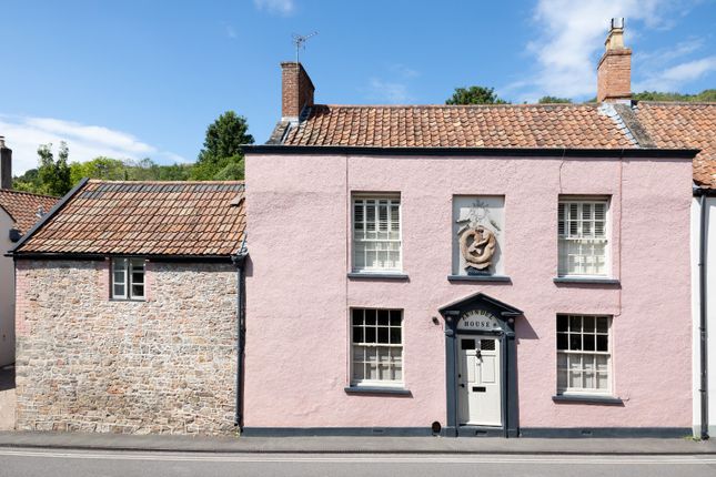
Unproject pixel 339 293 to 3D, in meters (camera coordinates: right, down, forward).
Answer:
(-0.50, 1.46, 11.33)

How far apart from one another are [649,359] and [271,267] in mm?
10019

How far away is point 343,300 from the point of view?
1132 cm

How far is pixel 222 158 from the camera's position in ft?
175

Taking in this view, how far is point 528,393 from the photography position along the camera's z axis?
10984mm

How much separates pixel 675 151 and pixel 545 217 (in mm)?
3628

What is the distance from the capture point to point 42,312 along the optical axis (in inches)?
463

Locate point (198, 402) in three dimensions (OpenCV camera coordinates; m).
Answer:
(-4.21, 4.31, 11.23)

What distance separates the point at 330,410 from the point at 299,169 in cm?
646

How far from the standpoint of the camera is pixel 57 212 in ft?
42.8

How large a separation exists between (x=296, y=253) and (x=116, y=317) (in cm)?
522

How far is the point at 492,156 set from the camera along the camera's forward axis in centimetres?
1125

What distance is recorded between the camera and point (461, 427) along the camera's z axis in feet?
36.2

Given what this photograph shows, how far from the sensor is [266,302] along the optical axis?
449 inches

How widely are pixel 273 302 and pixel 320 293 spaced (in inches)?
50.2

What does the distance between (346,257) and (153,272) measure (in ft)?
17.0

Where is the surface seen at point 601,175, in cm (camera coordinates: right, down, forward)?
(632, -163, 1109)

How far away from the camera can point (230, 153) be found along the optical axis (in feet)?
177
